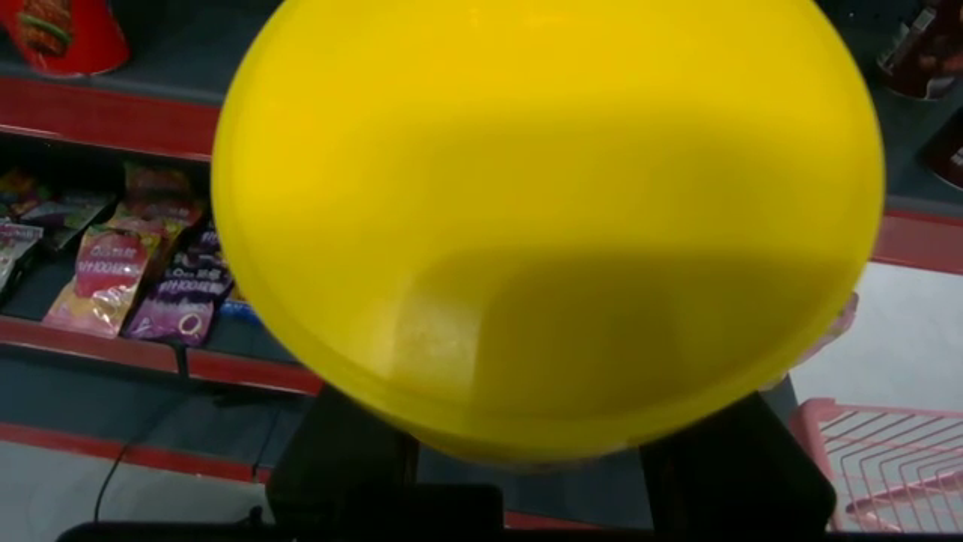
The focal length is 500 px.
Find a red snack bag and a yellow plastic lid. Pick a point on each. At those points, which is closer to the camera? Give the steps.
Red snack bag: pixel (95, 300), depth ~ 70.9 cm
Yellow plastic lid: pixel (549, 187), depth ~ 6.5 cm
Compare the depths: 6.5 < 70.9
Closer: yellow plastic lid
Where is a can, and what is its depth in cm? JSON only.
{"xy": [921, 62], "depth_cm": 43.5}
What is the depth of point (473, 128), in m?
0.07
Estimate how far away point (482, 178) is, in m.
0.07
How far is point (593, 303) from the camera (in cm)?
6.1
